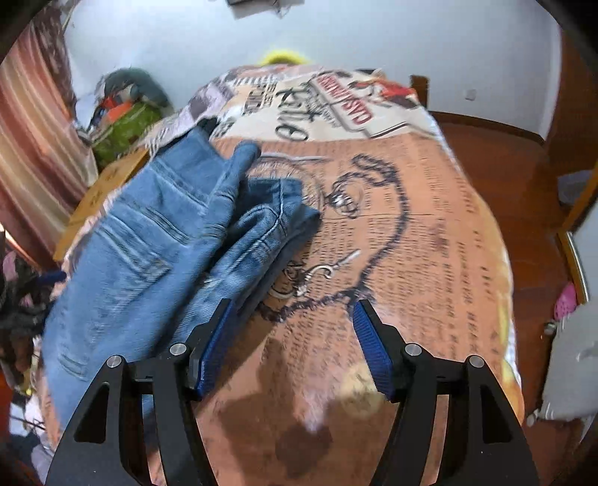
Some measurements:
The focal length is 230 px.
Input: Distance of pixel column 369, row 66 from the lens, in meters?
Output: 1.007
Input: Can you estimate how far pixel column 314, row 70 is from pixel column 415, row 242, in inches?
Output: 22.5
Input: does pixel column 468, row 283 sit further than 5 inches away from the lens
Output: Yep
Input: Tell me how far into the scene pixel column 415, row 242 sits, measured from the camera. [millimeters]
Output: 195
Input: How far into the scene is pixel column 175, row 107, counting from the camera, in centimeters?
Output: 135.0
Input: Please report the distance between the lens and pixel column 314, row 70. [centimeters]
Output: 49.2
